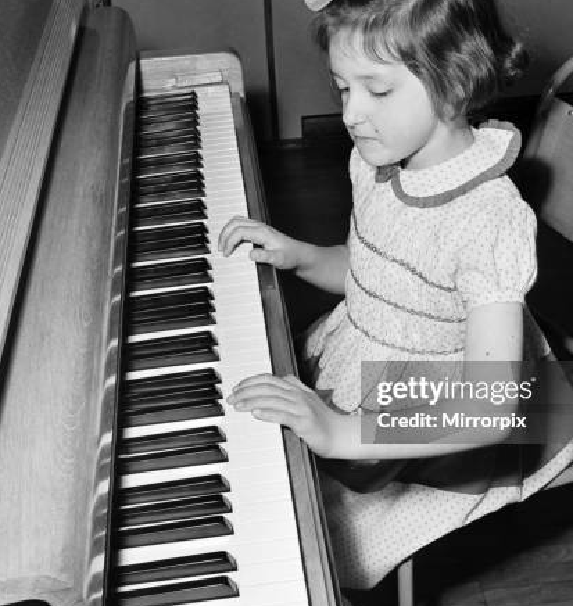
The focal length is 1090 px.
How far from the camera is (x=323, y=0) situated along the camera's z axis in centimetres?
143

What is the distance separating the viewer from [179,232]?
1662 mm

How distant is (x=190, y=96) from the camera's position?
6.98 ft

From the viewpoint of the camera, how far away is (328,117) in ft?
14.3

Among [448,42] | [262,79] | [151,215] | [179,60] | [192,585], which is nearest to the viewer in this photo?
[192,585]

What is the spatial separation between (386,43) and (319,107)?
2984 mm

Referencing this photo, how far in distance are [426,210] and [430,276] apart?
3.7 inches

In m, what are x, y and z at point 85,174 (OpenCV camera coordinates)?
(-0.27, -0.17, 1.45)

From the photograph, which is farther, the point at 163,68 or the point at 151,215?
the point at 163,68

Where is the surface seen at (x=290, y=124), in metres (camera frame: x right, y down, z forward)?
(0.02, -0.73, 4.38)

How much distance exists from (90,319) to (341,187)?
297 centimetres

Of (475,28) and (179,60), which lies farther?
(179,60)

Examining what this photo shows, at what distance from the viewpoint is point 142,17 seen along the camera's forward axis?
4.11 m

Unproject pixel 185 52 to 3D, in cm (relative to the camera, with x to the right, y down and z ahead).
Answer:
(-21, -52, 222)

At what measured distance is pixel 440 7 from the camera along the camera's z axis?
1.40 m

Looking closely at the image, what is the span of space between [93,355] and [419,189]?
1.99 ft

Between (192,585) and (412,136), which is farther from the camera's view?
(412,136)

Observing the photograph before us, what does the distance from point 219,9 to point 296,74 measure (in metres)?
0.40

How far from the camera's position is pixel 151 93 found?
7.16ft

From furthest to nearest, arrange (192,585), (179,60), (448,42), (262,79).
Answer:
(262,79) → (179,60) → (448,42) → (192,585)

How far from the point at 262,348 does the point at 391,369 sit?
0.30 meters

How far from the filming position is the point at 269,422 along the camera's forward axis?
48.8 inches

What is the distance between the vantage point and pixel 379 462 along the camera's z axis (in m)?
1.58
